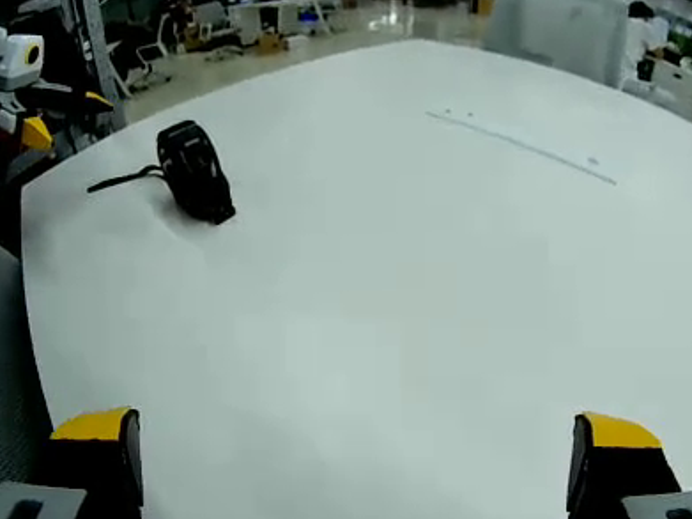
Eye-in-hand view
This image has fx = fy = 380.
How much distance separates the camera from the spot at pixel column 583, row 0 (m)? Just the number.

0.722

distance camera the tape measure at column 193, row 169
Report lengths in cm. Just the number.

33.1

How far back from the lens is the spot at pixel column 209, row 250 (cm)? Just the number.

31.4

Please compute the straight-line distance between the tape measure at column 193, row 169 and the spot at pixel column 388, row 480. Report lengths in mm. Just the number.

306

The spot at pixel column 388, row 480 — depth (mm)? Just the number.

174

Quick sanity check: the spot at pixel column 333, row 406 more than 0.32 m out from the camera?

no

